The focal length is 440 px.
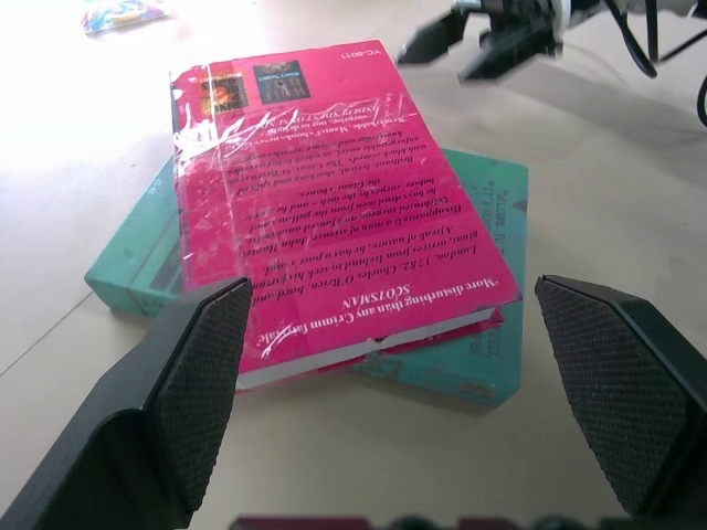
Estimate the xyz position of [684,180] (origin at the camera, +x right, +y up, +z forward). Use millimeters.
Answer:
(266, 70, 346)

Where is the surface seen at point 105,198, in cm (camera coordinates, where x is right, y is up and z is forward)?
(-18.2, 5.1, 31.6)

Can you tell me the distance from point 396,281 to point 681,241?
9.73 inches

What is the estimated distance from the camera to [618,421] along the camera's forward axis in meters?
0.073

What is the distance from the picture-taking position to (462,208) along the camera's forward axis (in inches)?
8.61

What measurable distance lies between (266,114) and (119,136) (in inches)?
7.10

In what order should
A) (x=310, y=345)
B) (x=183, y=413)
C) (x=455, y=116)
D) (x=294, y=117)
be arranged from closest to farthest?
(x=183, y=413)
(x=310, y=345)
(x=294, y=117)
(x=455, y=116)

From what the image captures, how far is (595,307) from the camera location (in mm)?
81

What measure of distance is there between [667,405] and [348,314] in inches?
5.14

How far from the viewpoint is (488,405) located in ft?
0.736

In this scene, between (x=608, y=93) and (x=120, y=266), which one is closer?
(x=120, y=266)

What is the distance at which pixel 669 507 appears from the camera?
0.206 feet

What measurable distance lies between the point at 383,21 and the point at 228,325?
0.497 meters

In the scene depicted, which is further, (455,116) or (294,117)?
(455,116)

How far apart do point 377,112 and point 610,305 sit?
205 mm

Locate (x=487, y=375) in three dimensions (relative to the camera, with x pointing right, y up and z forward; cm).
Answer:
(6.1, -5.0, 19.9)

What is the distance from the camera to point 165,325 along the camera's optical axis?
2.91 inches

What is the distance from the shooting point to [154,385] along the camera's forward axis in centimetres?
6.0

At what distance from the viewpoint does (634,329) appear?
7.1 centimetres

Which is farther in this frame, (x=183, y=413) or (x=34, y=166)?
(x=34, y=166)

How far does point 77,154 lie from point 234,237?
227 millimetres

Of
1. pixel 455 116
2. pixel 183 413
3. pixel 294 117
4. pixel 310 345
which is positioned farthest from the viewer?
pixel 455 116

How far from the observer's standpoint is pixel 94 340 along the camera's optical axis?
25.3cm
